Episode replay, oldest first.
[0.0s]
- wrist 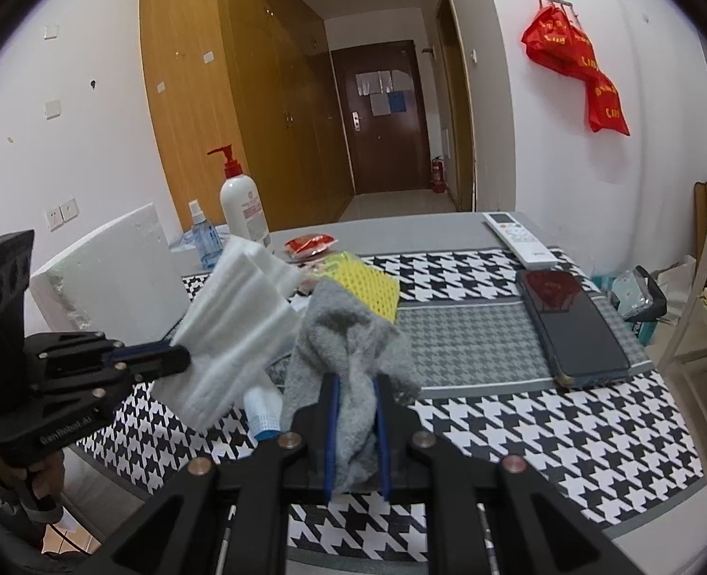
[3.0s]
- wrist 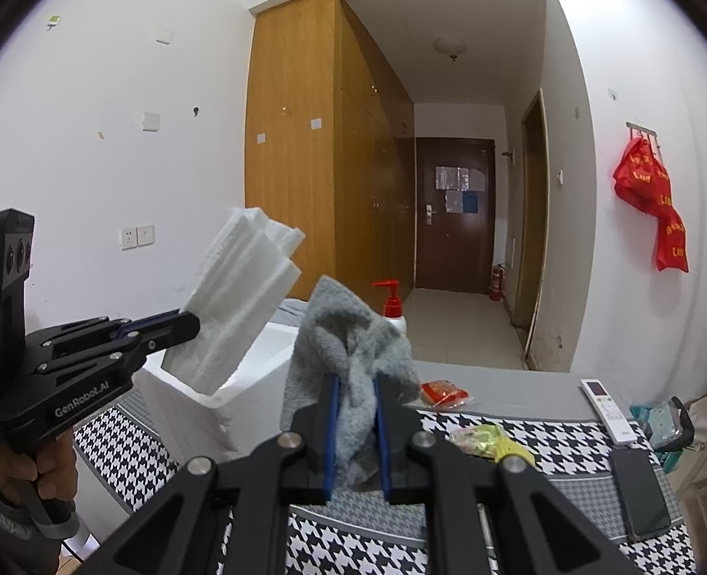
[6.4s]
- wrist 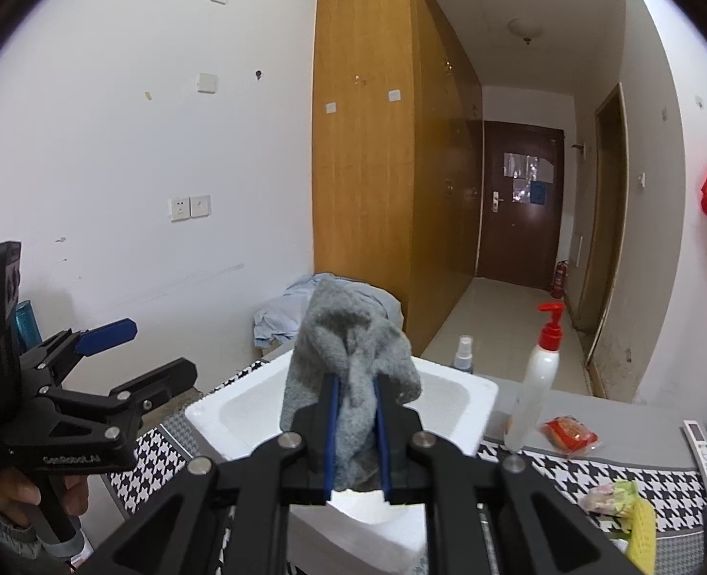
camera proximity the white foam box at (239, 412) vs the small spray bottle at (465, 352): The white foam box.
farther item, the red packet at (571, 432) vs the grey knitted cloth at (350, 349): The red packet.
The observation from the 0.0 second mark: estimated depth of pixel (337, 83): 314.2 cm.
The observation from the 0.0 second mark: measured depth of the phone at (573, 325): 21.3 cm.
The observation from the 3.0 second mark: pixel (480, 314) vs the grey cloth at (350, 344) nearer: The grey cloth at (350, 344).
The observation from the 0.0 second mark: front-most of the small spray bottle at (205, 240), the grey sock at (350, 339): The grey sock.
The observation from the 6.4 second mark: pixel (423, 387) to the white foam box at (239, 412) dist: 15.2 cm.
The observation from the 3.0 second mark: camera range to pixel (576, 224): 119.0 cm.
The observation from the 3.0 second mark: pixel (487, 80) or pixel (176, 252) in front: Pixel (176, 252).
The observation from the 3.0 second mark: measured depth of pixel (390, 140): 244.0 cm.
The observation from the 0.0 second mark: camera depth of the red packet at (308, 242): 43.4 cm.
